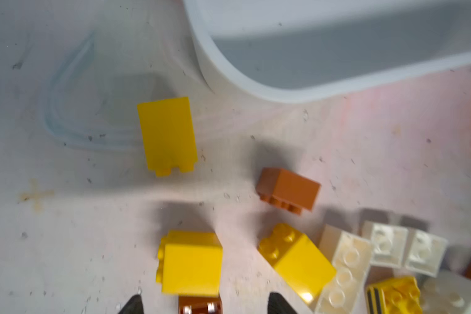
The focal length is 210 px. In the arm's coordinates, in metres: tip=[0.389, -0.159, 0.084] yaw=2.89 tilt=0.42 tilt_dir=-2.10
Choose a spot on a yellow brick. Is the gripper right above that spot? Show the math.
Yellow brick: at (287, 248)
Spot straight below the gripper: (194, 260)
Offset right in the picture ≈ 0.066 m
Offset up in the picture ≈ 0.005 m
Picture right, in the arm's axes = (cos(yaw), sin(yaw)) = (cos(2.89), sin(2.89)) = (-0.969, 0.249)
Picture up, in the arm's axes = (-sin(yaw), cos(yaw)) = (-0.249, -0.969)
Move = offset right · picture right + offset up · picture up = 0.066 · (-0.969, 0.249) + 0.005 · (-0.249, -0.969) = (-0.065, 0.012) m
Target = tip + move = (0.389, -0.159) + (-0.065, 0.012) = (0.324, -0.147) m
Distance to move = √((-0.065)² + 0.012²) = 0.066 m
Lined up (within 0.02 m)? 0.066 ≥ 0.02, so no
